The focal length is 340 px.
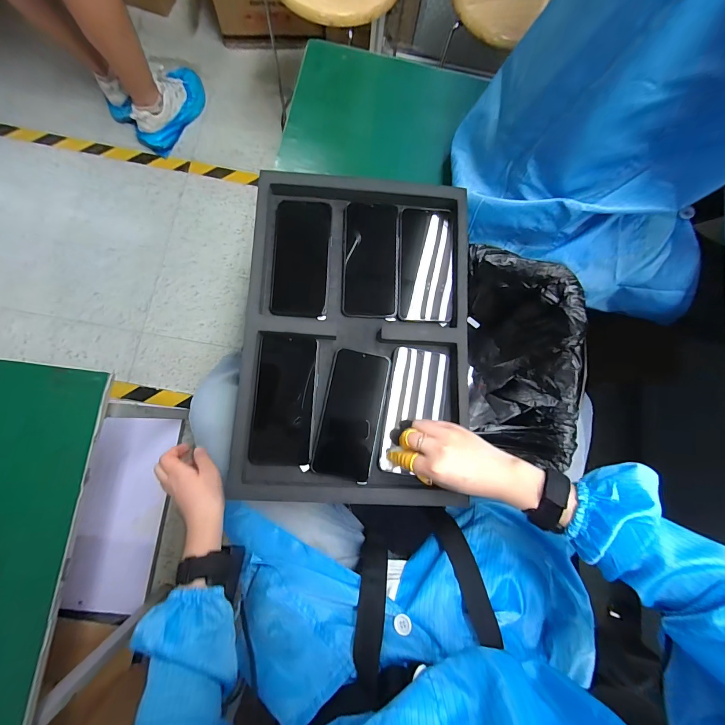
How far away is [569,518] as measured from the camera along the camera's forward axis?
324mm

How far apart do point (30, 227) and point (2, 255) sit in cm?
11.4

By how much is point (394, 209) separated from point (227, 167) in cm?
93.3

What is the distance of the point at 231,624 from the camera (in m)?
0.36

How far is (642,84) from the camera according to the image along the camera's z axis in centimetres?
33.7

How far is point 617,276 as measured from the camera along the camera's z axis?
1.748 ft

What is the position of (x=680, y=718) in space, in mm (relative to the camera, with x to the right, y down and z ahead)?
(260, 291, 280)

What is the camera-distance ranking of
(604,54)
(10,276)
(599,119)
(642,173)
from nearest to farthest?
(604,54) → (599,119) → (642,173) → (10,276)

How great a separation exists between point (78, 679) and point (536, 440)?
2.809 feet

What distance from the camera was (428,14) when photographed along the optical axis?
1.11 m

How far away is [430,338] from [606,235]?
329 mm

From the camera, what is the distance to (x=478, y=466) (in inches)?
14.19

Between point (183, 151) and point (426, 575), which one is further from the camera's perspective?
point (183, 151)

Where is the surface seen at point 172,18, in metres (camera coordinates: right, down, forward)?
(-0.651, -1.177, 1.173)

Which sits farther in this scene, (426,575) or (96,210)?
(96,210)

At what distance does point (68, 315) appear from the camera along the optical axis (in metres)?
1.01

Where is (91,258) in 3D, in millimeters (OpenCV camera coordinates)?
(-833, -319, 1056)

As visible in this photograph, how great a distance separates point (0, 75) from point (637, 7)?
1758mm

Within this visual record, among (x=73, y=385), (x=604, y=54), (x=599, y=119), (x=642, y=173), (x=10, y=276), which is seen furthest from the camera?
(x=10, y=276)

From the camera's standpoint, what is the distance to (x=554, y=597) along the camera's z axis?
1.501 ft

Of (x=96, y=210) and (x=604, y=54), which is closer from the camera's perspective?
(x=604, y=54)

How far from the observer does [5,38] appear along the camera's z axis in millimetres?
1106

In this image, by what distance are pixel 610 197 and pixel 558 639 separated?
558 mm
